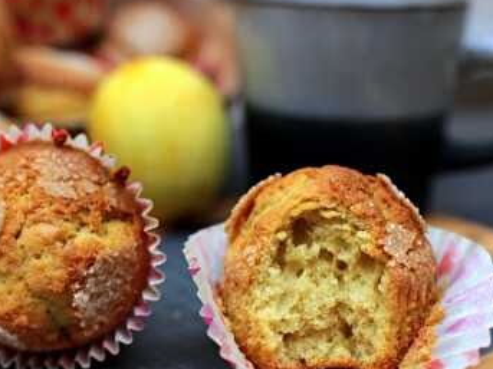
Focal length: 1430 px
Measure the width of the yellow lemon from the image.
[A] 20.0 cm [B] 6.8 cm [C] 11.6 cm
B
Quick one: the yellow lemon or the muffin paper liner at x=446, y=351, which is farther out from the camera?
[A] the muffin paper liner [B] the yellow lemon
B
